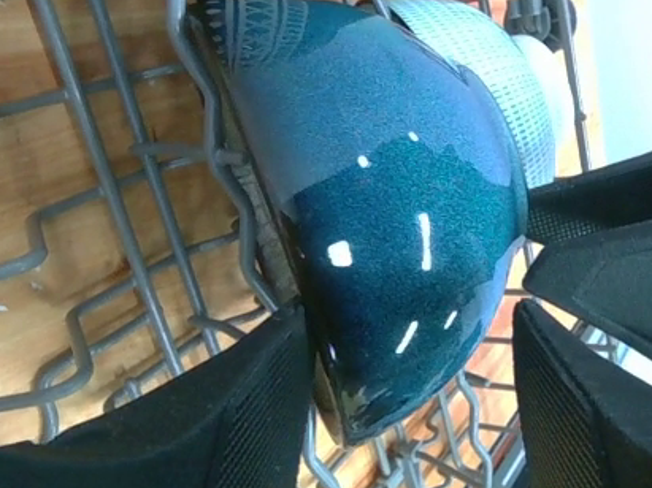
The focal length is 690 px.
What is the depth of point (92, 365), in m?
0.195
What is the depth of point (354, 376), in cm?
13.6
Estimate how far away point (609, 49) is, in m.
0.651
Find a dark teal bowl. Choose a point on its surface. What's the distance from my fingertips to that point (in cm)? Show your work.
Where the fingertips would meet: pixel (412, 309), depth ≈ 14.9 cm
Dark teal bowl: pixel (372, 125), depth ≈ 13.6 cm
Forward = object depth - fingertip depth = 13.6 - 14.9 = -1.3 cm
Right of the fingertips ≈ -0.8 cm
Down from the fingertips ≈ -3.8 cm
Straight-line distance = √(forward² + right² + down²) = √((-1.3)² + (-0.8)² + (-3.8)²) = 4.1 cm
